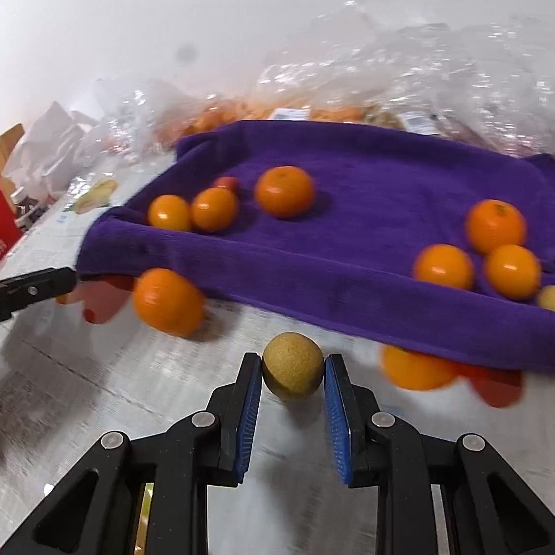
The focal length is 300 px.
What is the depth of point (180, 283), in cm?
14.5
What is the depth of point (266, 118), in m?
0.35
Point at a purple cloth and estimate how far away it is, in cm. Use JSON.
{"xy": [394, 194], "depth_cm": 23.2}
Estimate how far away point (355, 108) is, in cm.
32.1
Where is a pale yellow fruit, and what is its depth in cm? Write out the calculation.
Location: (293, 362)
Endpoints: (293, 332), (293, 398)
Size in pixels = 398 − 332 = 66 px
Real size ≈ 2.7 cm
Distance = focal length × real size / size in pixels = 300 × 2.7 / 66 = 12.3 cm
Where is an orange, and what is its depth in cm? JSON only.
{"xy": [166, 300], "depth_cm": 14.0}
